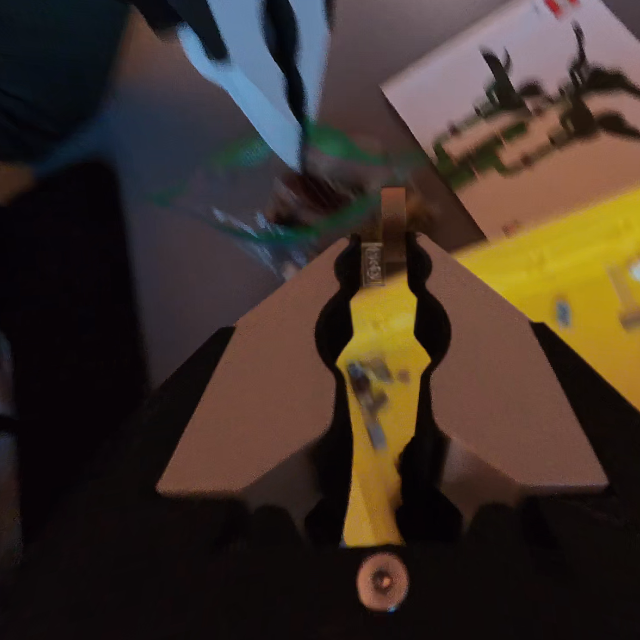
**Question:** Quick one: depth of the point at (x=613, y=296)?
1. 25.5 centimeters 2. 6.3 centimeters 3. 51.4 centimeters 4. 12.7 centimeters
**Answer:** 1. 25.5 centimeters

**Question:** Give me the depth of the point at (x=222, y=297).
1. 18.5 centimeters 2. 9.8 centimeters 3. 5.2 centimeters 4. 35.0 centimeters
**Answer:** 4. 35.0 centimeters

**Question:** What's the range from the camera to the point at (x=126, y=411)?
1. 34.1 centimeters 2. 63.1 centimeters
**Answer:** 1. 34.1 centimeters

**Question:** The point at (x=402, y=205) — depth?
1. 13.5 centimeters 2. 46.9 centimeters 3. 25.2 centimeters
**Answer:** 1. 13.5 centimeters

